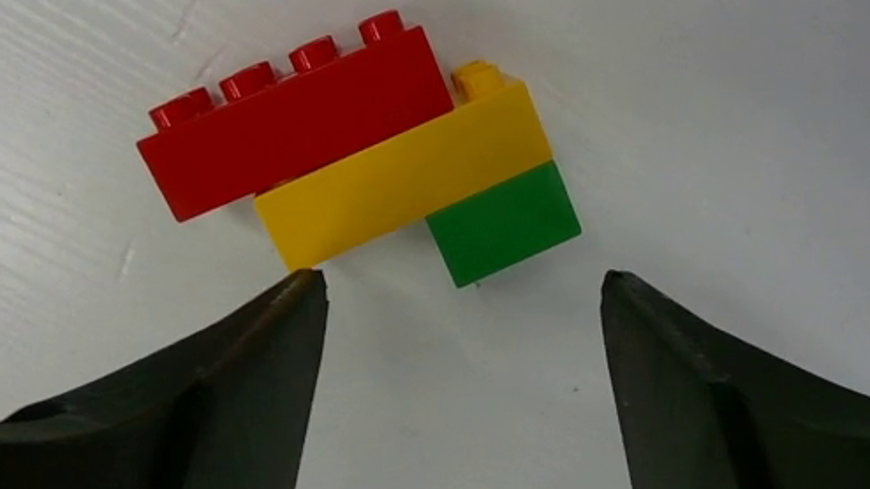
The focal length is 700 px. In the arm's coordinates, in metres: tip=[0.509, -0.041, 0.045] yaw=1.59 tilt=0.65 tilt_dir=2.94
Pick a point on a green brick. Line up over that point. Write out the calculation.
Green brick: at (520, 217)
Spot straight below the gripper: (455, 272)
Error right in the image ≈ 0.014 m
Error up in the image ≈ 0.013 m
Image right, in the arm's axes = (cos(yaw), sin(yaw)) = (cos(1.59), sin(1.59)) = (-0.019, 1.000)
Image up, in the arm's axes = (-sin(yaw), cos(yaw)) = (-1.000, -0.019)
Move = error right × image right + error up × image up = 0.014 × (-0.019, 1.000) + 0.013 × (-1.000, -0.019) = (-0.013, 0.014) m
New position = tip + move = (0.509, -0.041) + (-0.013, 0.014) = (0.496, -0.027) m
Distance to move = √((-0.013)² + 0.014²) = 0.019 m
Already lined up (within 0.02 m)? 0.019 < 0.02, so yes
